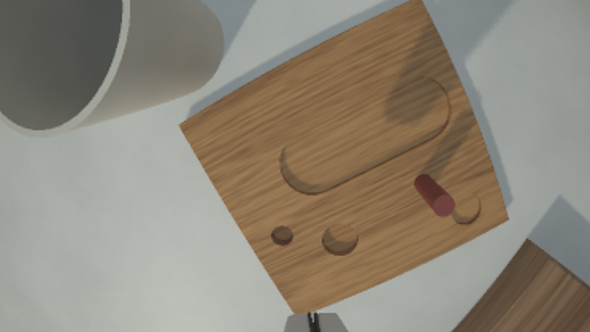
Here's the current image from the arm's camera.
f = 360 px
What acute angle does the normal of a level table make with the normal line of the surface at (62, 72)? 88°.
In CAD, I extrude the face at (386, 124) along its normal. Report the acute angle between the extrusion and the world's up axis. 0°.
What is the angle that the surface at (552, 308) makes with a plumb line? 90°.
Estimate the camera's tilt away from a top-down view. 14°.
